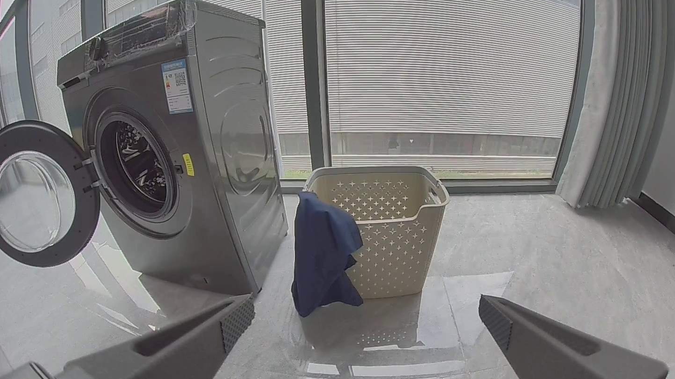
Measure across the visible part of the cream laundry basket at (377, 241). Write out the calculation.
Actual size ≈ 41.4 cm
Edge pixels: (376, 167), (378, 297)
Size in the image = sqrt((378 - 376)^2 + (297 - 167)^2) = 130 px
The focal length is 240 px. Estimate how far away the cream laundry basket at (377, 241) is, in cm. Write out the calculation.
Distance from the camera = focal length * actual size / size in the image = 240 * 41.4 / 130 = 76.4 cm
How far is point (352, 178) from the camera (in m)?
0.80
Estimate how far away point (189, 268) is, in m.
0.65
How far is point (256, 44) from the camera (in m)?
0.67
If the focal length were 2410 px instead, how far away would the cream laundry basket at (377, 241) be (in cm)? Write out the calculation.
Distance from the camera = focal length * actual size / size in the image = 2410 * 41.4 / 130 = 767.5 cm
